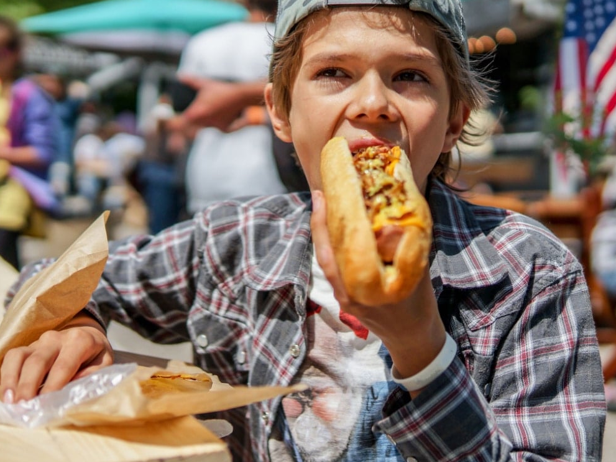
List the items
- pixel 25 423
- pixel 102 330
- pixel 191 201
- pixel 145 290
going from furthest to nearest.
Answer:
pixel 191 201, pixel 145 290, pixel 102 330, pixel 25 423

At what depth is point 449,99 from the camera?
1.66 metres

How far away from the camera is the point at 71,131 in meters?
12.2

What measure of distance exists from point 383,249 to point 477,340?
482 mm

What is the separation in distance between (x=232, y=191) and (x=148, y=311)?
182 centimetres

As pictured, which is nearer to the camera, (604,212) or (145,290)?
(145,290)

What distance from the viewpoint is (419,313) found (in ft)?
3.84

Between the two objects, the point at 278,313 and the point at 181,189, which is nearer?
the point at 278,313

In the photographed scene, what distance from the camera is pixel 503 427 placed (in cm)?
139

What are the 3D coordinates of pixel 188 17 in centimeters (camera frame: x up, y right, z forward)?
(343, -192, 1172)

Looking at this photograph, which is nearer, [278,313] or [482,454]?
[482,454]

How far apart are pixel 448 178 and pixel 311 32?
0.72m

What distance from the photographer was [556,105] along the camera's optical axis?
4.64 m

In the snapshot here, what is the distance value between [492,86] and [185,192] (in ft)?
10.4

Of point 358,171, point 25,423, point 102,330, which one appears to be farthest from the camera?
point 102,330

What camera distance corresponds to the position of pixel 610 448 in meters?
3.95

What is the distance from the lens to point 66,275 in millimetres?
1404

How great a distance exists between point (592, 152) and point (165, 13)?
9.08m

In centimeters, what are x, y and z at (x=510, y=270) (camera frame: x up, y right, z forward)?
(-8, 43, 156)

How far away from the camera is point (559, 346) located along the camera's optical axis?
1442mm

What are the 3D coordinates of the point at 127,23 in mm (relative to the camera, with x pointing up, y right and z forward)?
(3425, -2974, 12002)

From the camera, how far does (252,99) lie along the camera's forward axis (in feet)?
12.0

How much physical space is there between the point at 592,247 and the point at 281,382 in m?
3.71
